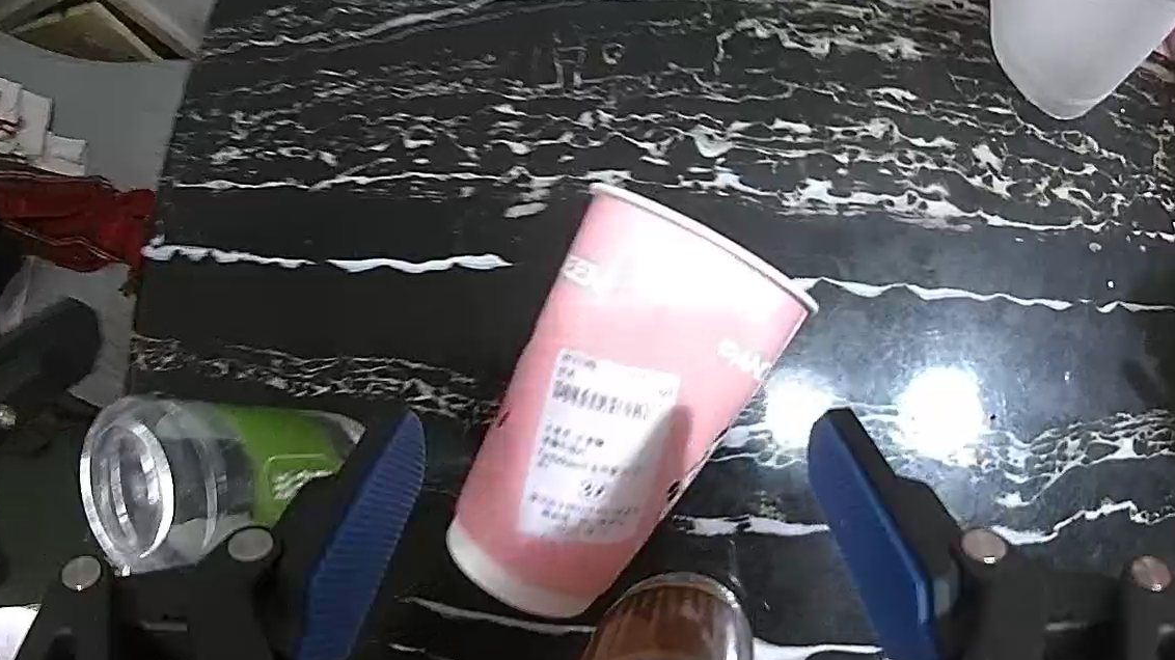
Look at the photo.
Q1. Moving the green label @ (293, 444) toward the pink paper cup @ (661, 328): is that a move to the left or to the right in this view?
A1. right

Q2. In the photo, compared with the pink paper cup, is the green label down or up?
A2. down

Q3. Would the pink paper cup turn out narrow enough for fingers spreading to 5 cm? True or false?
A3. false

